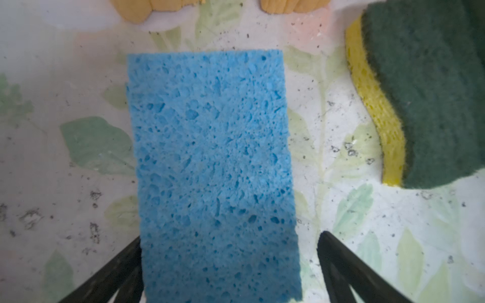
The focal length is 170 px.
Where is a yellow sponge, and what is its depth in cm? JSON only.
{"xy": [379, 108], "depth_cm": 11.3}
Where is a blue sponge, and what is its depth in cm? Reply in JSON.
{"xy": [208, 101], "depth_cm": 8.2}
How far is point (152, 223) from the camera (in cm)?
7.8
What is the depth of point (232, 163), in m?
0.083
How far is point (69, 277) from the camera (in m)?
0.104
